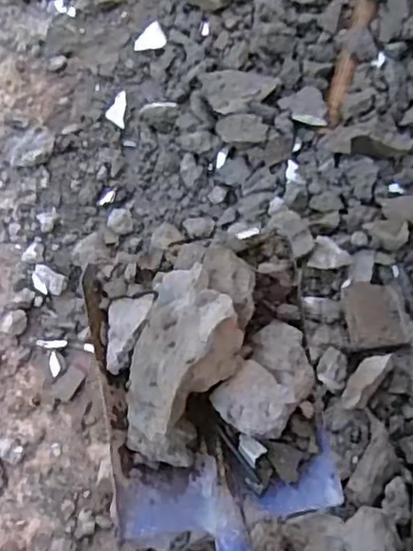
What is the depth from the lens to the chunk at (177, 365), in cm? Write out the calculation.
Opposite edges: (201, 266), (134, 452)
True size parallel to the image plane ≈ 20.2 cm
Apparent size = √((201 - 134)² + (452 - 266)²) = 198 px
Focal length ≈ 660 px
Depth = focal length × true size / apparent size = 660 × 20.2 / 198 = 67.3 cm
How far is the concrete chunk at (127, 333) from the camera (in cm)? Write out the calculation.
Opposite edges: (147, 293), (114, 375)
True size parallel to the image plane ≈ 9.6 cm
Apparent size = √((147 - 114)² + (375 - 293)²) = 88 px
Depth = focal length × true size / apparent size = 660 × 9.6 / 88 = 72.0 cm
